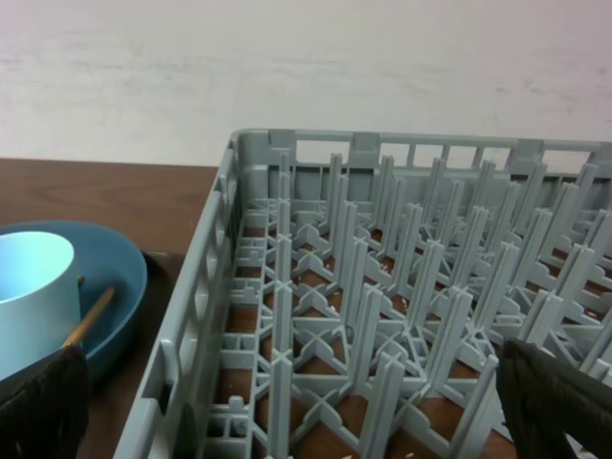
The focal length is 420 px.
the light-blue cup distance along gripper axis ... 17 cm
